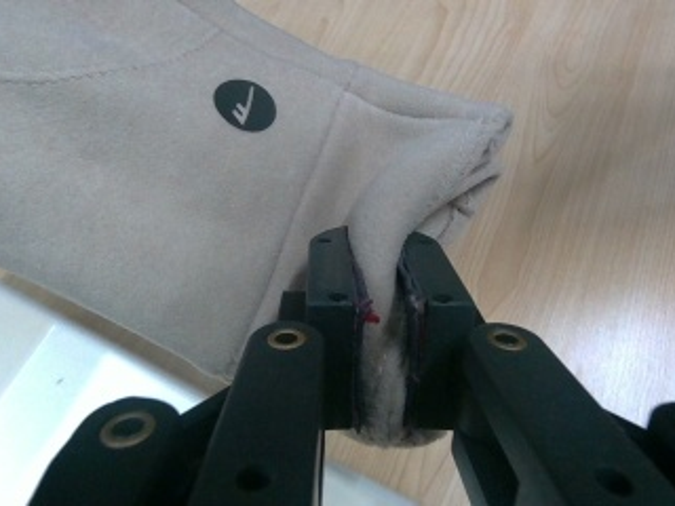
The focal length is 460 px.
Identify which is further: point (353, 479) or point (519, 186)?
point (519, 186)

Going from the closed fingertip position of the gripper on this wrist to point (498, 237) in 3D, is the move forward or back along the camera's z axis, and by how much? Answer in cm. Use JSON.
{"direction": "forward", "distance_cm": 19.7}

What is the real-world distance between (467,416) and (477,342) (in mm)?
13

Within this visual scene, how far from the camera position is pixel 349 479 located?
0.25m

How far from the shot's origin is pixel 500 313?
286mm

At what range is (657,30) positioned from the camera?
1.232 ft

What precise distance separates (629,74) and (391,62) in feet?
0.61

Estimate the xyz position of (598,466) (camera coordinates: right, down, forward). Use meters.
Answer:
(0.027, 0.022, 0.048)

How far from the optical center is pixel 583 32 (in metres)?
0.39

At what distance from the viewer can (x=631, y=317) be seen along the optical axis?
0.27 m

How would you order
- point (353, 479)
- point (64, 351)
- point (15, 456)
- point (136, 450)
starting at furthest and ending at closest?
point (64, 351), point (15, 456), point (353, 479), point (136, 450)

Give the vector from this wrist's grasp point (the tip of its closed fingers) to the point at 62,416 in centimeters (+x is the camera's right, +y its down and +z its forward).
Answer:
(-18.3, 9.7, 17.2)

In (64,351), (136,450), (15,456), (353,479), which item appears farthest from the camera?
(64,351)

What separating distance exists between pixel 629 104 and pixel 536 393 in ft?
1.21

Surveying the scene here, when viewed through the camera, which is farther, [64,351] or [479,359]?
[64,351]

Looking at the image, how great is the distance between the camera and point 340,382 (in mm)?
79

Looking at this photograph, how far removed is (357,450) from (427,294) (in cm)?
20.6

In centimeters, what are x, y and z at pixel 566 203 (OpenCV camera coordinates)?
(15.6, -3.4, 31.6)

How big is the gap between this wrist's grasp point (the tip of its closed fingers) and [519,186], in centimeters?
25.1

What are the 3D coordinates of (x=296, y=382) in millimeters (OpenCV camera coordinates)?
(-6, 18, 63)

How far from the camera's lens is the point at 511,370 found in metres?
0.07

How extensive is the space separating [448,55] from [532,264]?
0.668 ft

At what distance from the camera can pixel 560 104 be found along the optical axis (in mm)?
355

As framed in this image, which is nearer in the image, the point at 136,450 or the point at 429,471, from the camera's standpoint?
the point at 136,450

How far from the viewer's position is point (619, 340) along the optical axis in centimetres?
26.9

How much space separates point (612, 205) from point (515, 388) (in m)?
0.30

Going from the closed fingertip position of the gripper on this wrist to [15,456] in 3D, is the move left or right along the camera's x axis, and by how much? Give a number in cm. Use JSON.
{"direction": "left", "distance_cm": 20.7}
